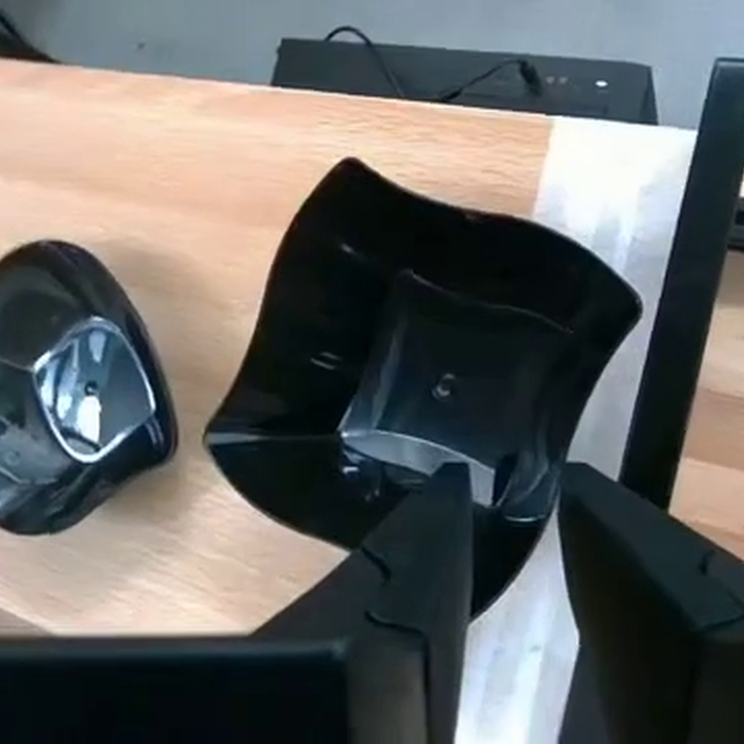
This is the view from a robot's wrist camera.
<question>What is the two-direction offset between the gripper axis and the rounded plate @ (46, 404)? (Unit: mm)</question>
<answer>To center the rounded plate @ (46, 404) on the tool axis, the gripper moves 133 millimetres to the left and 23 millimetres down.</answer>
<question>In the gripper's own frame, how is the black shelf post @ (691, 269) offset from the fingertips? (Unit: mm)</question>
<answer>It's 38 millimetres to the right, 26 millimetres up and 43 millimetres forward in the gripper's frame.</answer>
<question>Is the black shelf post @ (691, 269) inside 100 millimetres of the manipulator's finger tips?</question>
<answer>yes</answer>
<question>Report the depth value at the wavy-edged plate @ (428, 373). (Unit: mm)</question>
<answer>170 millimetres or so.</answer>
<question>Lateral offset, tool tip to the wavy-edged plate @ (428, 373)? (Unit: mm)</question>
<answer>Just about 19 millimetres to the left.</answer>
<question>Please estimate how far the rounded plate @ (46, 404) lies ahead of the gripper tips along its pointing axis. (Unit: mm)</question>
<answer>It's 85 millimetres.</answer>
